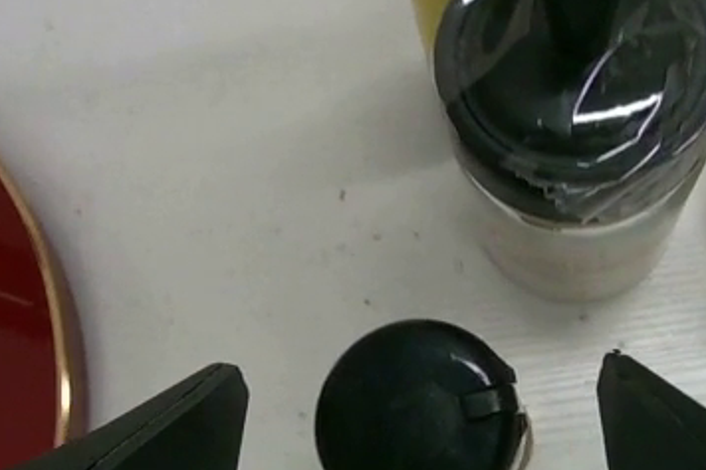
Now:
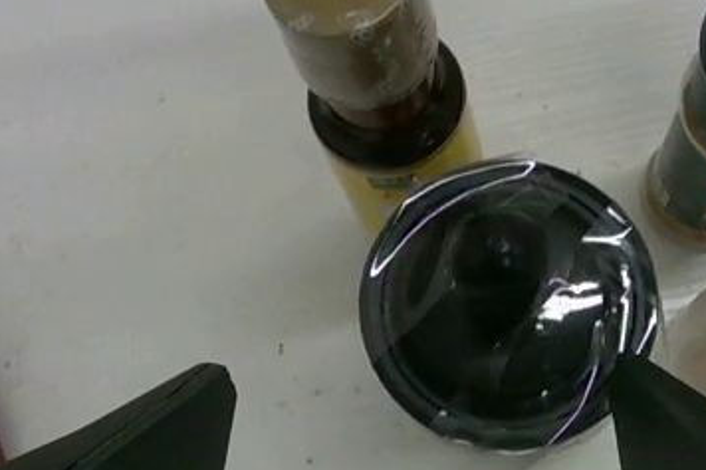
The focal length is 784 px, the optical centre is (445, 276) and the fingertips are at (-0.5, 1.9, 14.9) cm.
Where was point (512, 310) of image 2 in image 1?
[589, 26]
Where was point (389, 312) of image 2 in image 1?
[464, 62]
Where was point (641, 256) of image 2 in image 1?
out of view
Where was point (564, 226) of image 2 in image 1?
out of view
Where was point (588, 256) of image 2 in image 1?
[662, 3]
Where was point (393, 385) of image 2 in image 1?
[465, 128]
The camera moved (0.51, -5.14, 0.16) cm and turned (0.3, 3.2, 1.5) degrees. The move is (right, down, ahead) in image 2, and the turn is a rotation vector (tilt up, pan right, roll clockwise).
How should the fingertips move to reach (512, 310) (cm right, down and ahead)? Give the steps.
Same point in image 1: (589, 26)
Lens distortion: small
With the camera's turn undone = (589, 26) rotated by (-0.3, -3.2, -1.5) degrees = (538, 30)
Shift in y = 30 - 310 = -280 px
Pixels from centre = 30 - 276 = -246 px
Depth = (focal length × move down - pixels from centre × move ahead) / shift = (784 × (-5.14) - (-246) × 0.16) / (-280) = (-4029.76 - (-39.36)) / (-280) = -3990.4 / (-280) = 14.3 cm
Right of the camera = (x - centre x) × depth / focal length = (512 - 445) × 14.3 / 784 = 1.2 cm
Down from the camera = (y - centre y) × depth / focal length = (310 - 276) × 14.3 / 784 = 0.6 cm
From the fingertips = (right, down, depth) - fingertips = (1.2, 0.6, 14.3) - (-0.5, 1.9, 14.9) = (1.7, -1.3, -0.6) cm
If I closed now, would that point be between the fingertips? maybe
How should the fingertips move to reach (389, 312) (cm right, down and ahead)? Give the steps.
Same point in image 1: (464, 62)
Lens distortion: small
With the camera's turn undone = (464, 62) rotated by (-0.3, -3.2, -1.5) degrees = (415, 66)
Shift in y = 66 - 312 = -246 px
Pixels from centre = 66 - 276 = -210 px
Depth = (focal length × move down - pixels from centre × move ahead) / shift = (784 × (-5.14) - (-210) × 0.16) / (-246) = (-4029.76 - (-33.6)) / (-246) = -3996.16 / (-246) = 16.2 cm
Right of the camera = (x - centre x) × depth / focal length = (389 - 445) × 16.2 / 784 = -1.2 cm
Down from the camera = (y - centre y) × depth / focal length = (312 - 276) × 16.2 / 784 = 0.7 cm
From the fingertips = (right, down, depth) - fingertips = (-1.2, 0.7, 16.2) - (-0.5, 1.9, 14.9) = (-0.7, -1.2, 1.3) cm
If I closed now, would that point be between the fingertips? no
